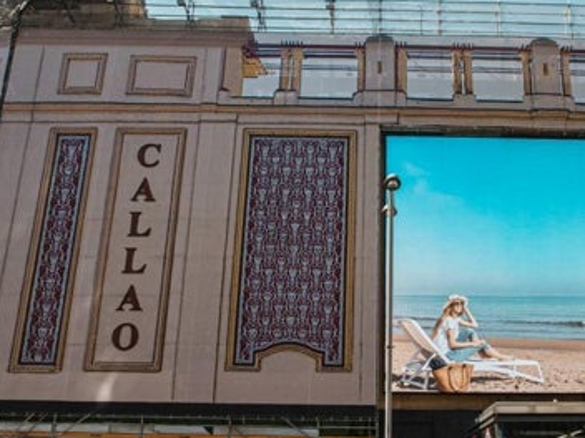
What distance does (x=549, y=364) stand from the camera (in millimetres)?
21301

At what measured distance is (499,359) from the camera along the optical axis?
2152 cm

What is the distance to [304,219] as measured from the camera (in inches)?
927

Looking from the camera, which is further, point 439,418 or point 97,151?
point 97,151

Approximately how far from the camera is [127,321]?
22776 millimetres

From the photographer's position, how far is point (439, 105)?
81.1 ft

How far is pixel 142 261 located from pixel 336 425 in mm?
7200

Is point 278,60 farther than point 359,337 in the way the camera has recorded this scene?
Yes

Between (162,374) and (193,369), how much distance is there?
849 millimetres

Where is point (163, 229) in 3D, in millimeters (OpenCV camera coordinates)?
(-3681, 304, 23688)

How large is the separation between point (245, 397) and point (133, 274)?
478 centimetres

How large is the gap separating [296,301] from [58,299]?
6.61 metres

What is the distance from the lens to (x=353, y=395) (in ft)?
70.5

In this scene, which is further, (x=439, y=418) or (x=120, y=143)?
(x=120, y=143)

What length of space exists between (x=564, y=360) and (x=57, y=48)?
60.3ft

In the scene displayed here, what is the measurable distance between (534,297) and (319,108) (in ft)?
28.5

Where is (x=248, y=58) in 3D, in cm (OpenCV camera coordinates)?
(-141, -519, 2608)

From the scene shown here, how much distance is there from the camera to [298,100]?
25.2 metres

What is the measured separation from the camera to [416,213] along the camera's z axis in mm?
23401

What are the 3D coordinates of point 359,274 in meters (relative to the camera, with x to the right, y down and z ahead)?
(1.91, 1.58, 22.71)

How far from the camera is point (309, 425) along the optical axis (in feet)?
70.0
